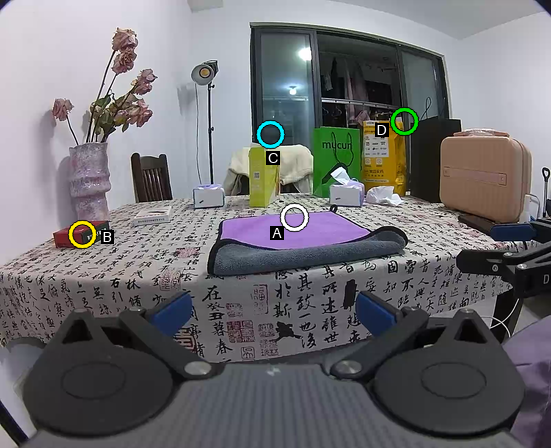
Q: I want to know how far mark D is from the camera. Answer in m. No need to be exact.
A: 2.4 m.
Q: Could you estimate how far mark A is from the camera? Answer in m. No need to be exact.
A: 0.6 m.
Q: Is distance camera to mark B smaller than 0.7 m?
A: Yep.
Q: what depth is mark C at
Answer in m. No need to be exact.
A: 2.4 m.
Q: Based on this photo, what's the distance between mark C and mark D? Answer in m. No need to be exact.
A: 1.5 m.
